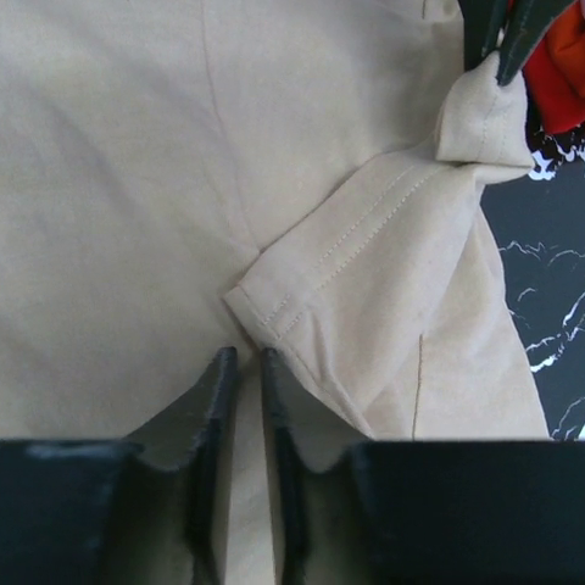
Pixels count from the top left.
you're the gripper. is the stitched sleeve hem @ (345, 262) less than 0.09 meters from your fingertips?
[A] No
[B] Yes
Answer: [B]
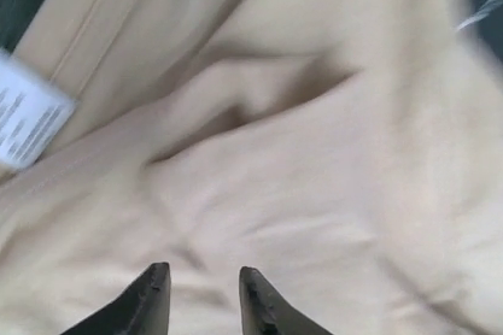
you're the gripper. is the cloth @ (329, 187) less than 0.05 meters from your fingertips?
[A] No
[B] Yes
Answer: [A]
